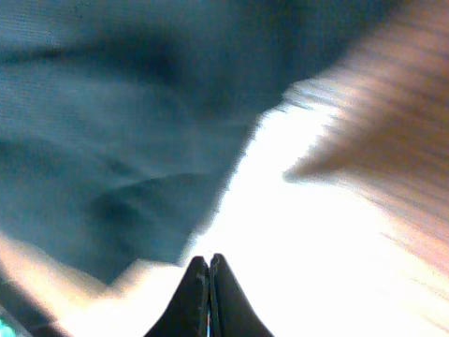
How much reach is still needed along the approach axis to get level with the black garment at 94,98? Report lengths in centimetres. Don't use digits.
Six centimetres.

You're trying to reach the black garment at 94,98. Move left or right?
Left.

